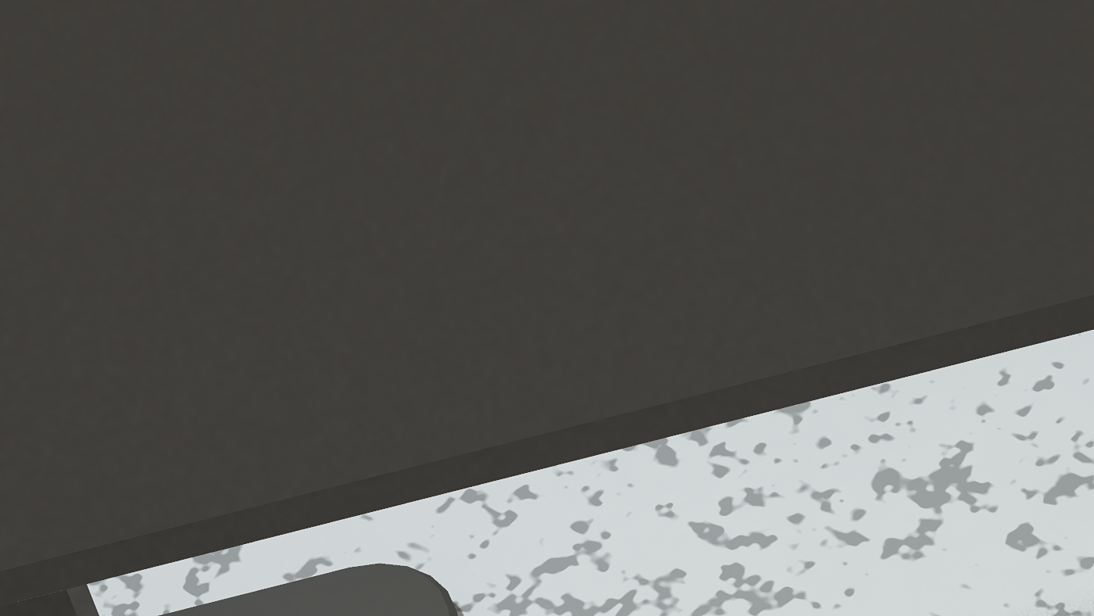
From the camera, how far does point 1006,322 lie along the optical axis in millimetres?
802

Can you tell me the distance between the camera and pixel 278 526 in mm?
805

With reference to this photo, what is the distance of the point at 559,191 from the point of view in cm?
75.5

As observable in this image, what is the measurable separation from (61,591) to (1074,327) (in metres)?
0.242

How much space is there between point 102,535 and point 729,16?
0.622 feet

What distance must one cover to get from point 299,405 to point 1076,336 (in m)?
0.273

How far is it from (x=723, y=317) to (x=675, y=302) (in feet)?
0.041

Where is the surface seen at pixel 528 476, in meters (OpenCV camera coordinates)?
(-0.005, 0.046, 0.966)

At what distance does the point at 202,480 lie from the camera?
31.17 inches

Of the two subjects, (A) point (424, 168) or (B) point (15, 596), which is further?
(B) point (15, 596)

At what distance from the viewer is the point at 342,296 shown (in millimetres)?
764

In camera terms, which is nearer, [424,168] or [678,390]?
[424,168]

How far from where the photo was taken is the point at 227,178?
2.422 feet

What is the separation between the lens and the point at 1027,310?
800mm

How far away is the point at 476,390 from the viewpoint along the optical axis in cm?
78.8

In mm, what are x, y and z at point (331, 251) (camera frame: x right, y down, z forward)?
(-46, -12, 755)

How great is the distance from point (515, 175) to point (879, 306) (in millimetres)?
95

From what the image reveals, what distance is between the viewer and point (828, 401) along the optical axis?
0.966m

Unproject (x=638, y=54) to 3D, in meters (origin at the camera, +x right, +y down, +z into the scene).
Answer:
(0.019, -0.053, 0.735)

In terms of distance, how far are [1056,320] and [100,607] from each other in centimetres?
29.5
